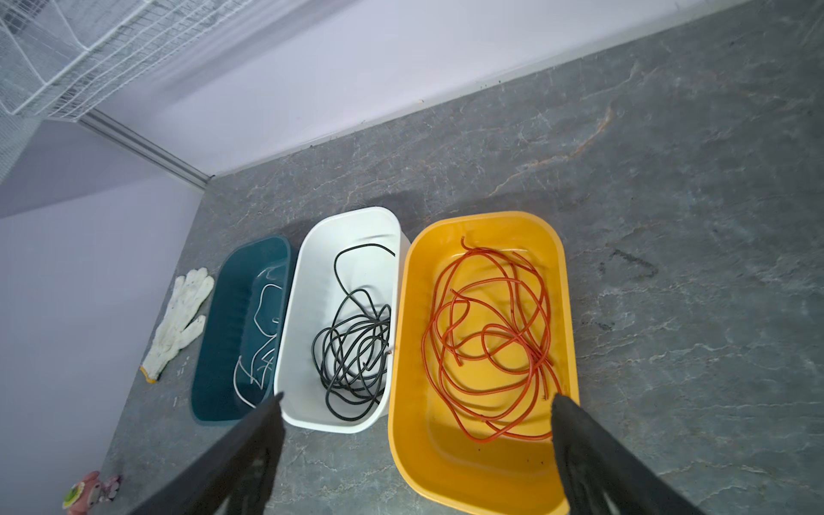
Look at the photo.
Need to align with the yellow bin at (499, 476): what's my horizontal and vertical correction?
right: 3.1 inches, down: 8.3 inches
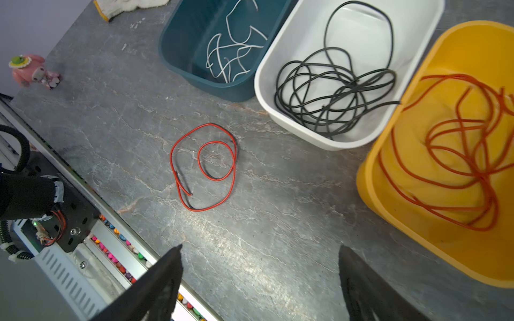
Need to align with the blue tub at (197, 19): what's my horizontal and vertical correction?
left: 4.1 inches, up: 5.6 inches
